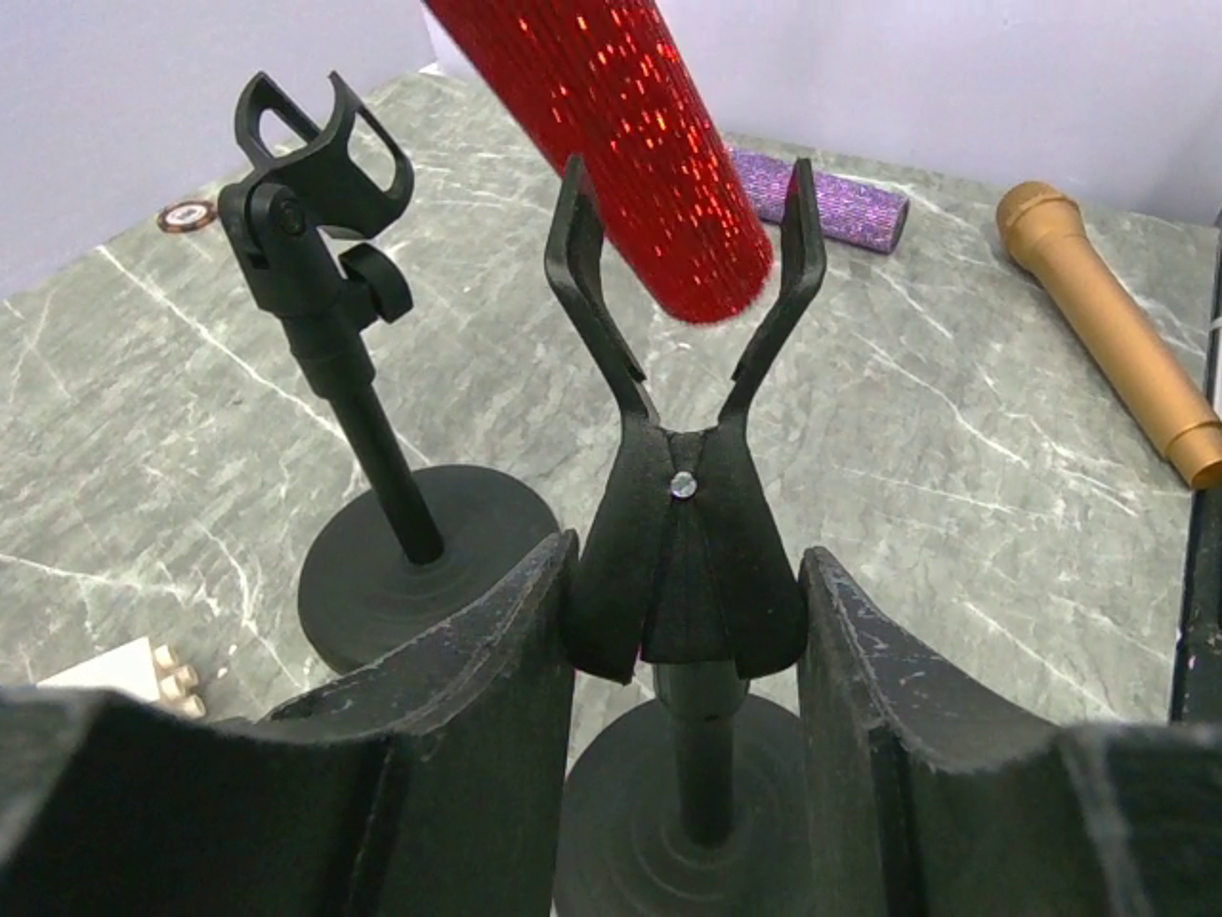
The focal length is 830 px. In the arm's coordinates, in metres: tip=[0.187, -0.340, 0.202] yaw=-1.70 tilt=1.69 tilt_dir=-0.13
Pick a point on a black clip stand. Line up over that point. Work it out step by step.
Black clip stand: pixel (684, 518)
Going straight down, the gripper lands at: (697, 560)
Error right in the picture ≈ 0.000 m
Error up in the picture ≈ -0.012 m, after correcting for the viewing angle (in raw pixels, the point is above the landing spot)
Picture right, in the arm's axes = (cos(yaw), sin(yaw)) = (cos(-1.70), sin(-1.70)) = (-0.129, -0.992)
Picture up, in the arm's axes = (-sin(yaw), cos(yaw)) = (0.992, -0.129)
Move = error right × picture right + error up × picture up = 0.000 × (-0.129, -0.992) + (-0.012) × (0.992, -0.129) = (-0.012, 0.002) m
New position = tip + move = (0.187, -0.340) + (-0.012, 0.002) = (0.175, -0.338) m
Length of the move = √((-0.012)² + 0.002²) = 0.012 m
Lined up to begin with (within 0.02 m)? 0.012 < 0.02, so yes
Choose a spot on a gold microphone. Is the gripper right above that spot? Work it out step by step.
Gold microphone: pixel (1108, 325)
Going straight down, the gripper lands at: (697, 560)
Error right in the picture ≈ 0.206 m
Error up in the picture ≈ 0.280 m
Picture right, in the arm's axes = (cos(yaw), sin(yaw)) = (cos(-1.70), sin(-1.70)) = (-0.129, -0.992)
Picture up, in the arm's axes = (-sin(yaw), cos(yaw)) = (0.992, -0.129)
Move = error right × picture right + error up × picture up = 0.206 × (-0.129, -0.992) + 0.280 × (0.992, -0.129) = (0.251, -0.240) m
New position = tip + move = (0.187, -0.340) + (0.251, -0.240) = (0.438, -0.580) m
Length of the move = √(0.251² + (-0.240)²) = 0.347 m
Lined up (within 0.02 m)? 0.347 ≥ 0.02, so no
